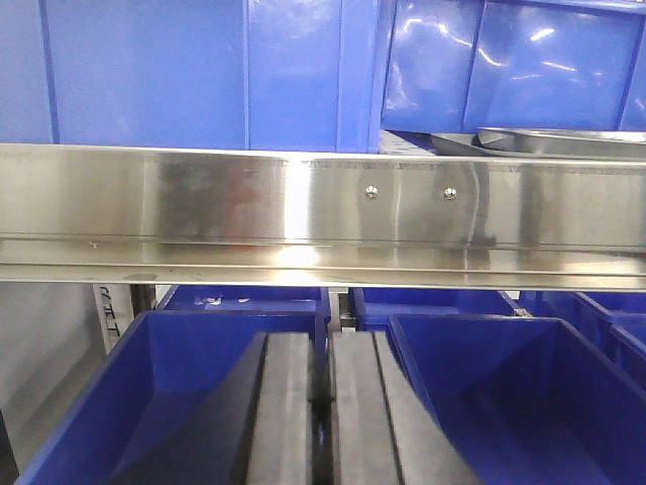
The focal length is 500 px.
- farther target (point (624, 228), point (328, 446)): point (624, 228)
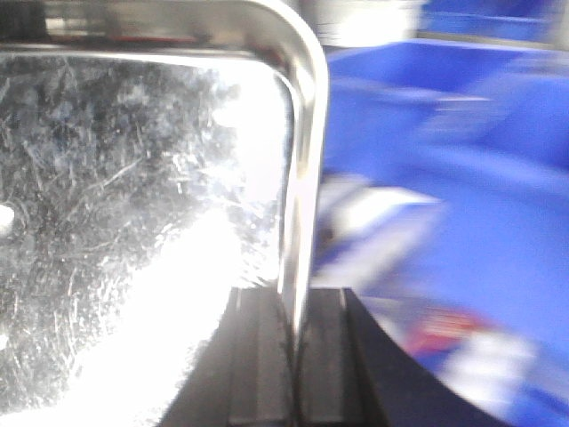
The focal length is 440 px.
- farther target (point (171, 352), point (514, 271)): point (514, 271)
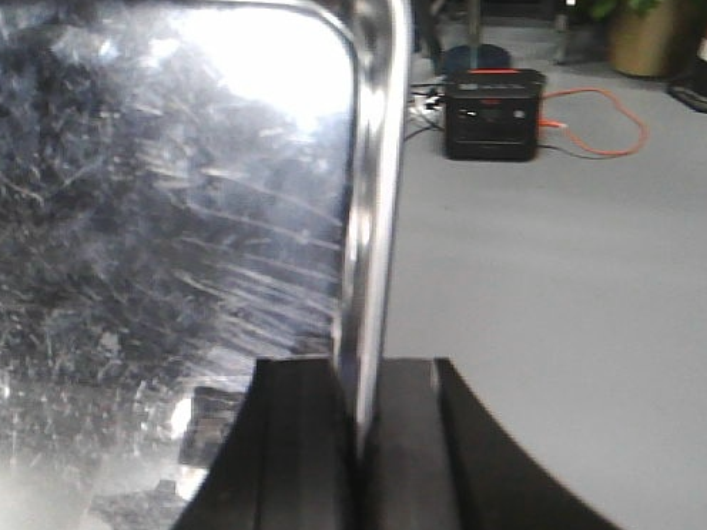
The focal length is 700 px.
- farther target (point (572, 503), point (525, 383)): point (525, 383)
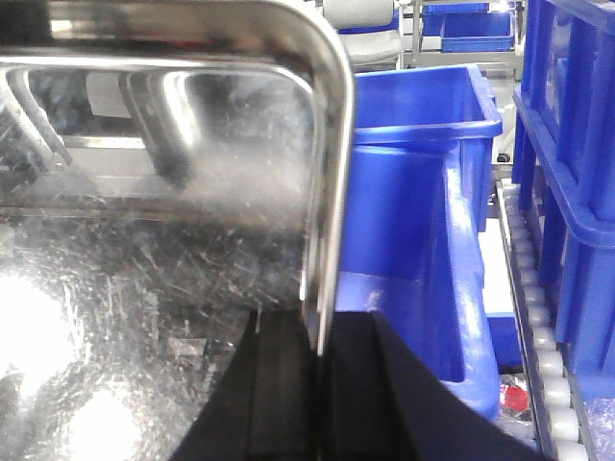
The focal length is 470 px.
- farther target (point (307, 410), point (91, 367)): point (91, 367)
